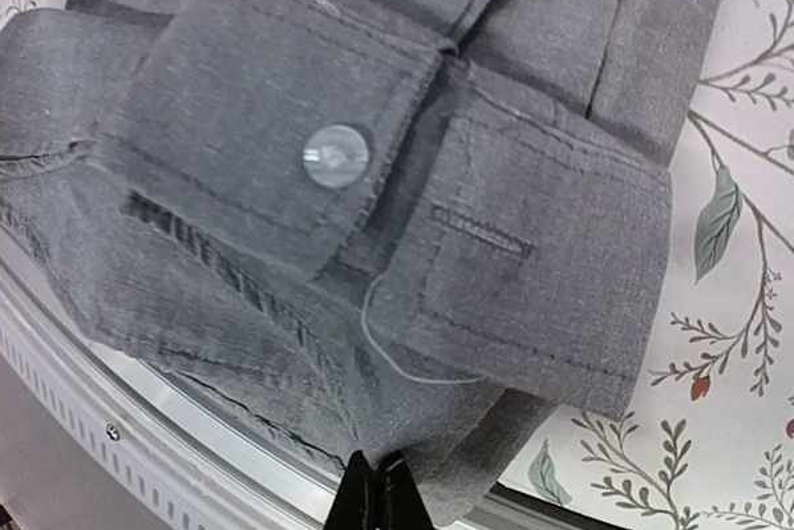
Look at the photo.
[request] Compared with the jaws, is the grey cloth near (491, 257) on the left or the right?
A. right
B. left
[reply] A. right
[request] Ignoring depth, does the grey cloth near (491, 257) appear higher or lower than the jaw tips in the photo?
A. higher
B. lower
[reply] A. higher
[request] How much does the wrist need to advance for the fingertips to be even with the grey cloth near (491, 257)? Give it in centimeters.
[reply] 0.6 cm
